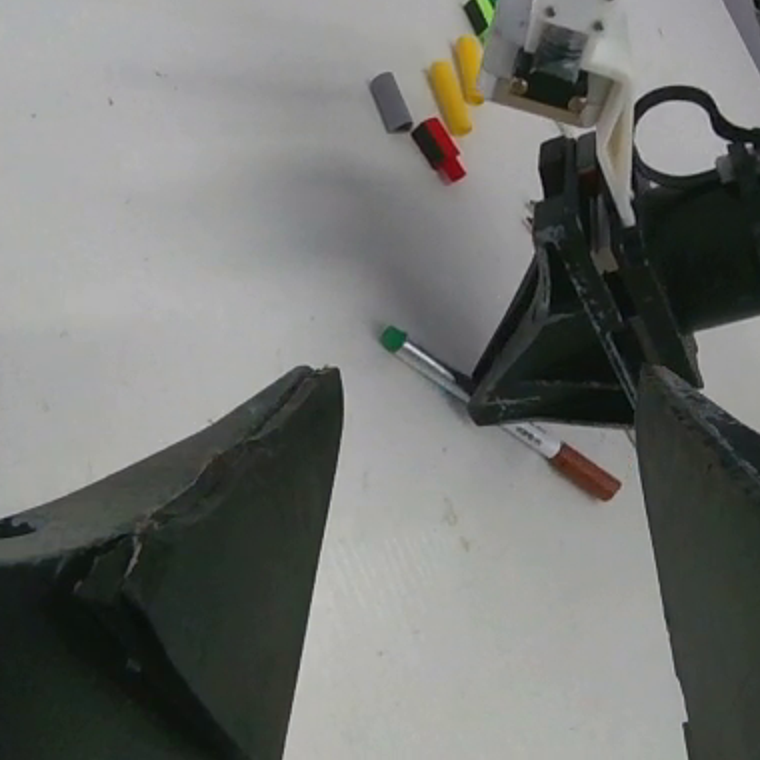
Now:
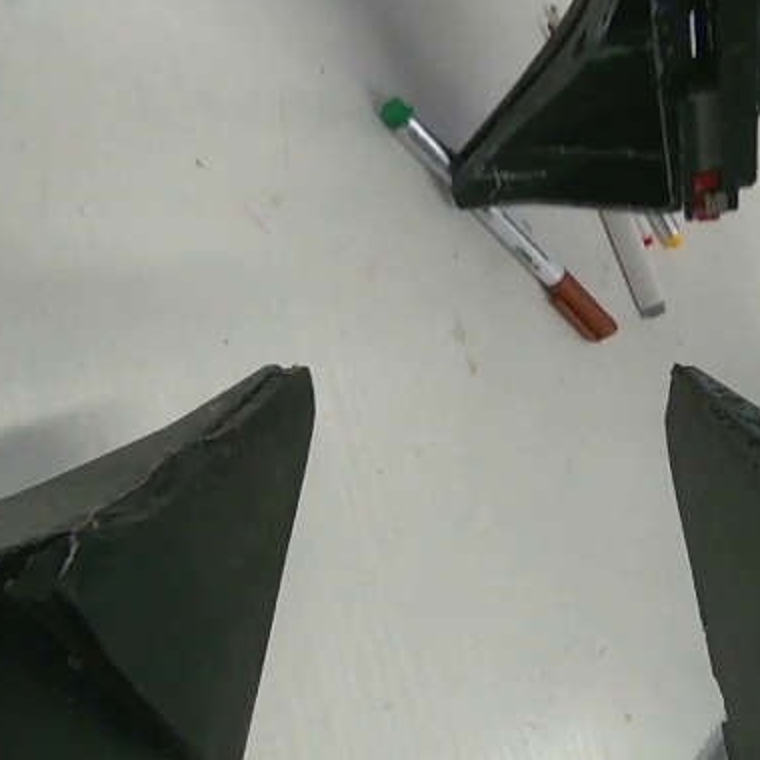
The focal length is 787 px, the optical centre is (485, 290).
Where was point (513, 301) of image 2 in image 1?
[505, 478]
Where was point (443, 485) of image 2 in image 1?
[441, 658]
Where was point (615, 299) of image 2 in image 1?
[614, 458]
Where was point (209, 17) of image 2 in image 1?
[214, 302]
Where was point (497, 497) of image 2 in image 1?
[497, 662]
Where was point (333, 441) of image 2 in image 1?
[334, 633]
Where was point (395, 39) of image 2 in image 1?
[378, 273]
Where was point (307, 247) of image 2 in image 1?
hidden
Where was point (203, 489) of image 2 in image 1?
on the gripper
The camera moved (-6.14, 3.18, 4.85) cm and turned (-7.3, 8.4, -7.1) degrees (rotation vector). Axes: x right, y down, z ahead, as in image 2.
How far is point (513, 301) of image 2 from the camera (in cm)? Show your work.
Same point in image 1: (505, 478)
Lens distortion: small
Without the rotation = (505, 478) rotated by (7.3, -8.4, 7.1) degrees = (373, 370)
Shift in x = 373 − 513 = -140 px
Pixels from centre = 373 − 485 = -112 px
Depth = (focal length × move right − pixels from centre × move ahead) ÷ shift = (787 × (-6.14) − (-112) × 4.85) ÷ (-140) = (-4832.18 − (-543.2)) ÷ (-140) = -4288.98 ÷ (-140) = 30.6 cm
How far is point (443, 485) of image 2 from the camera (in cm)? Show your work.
Same point in image 1: (441, 658)
Lens distortion: small
Without the rotation = (441, 658) rotated by (7.3, -8.4, 7.1) degrees = (290, 534)
Shift in x = 290 − 443 = -153 px
Pixels from centre = 290 − 485 = -195 px
Depth = (focal length × move right − pixels from centre × move ahead) ÷ shift = (787 × (-6.14) − (-195) × 4.85) ÷ (-153) = (-4832.18 − (-945.75)) ÷ (-153) = -3886.43 ÷ (-153) = 25.4 cm
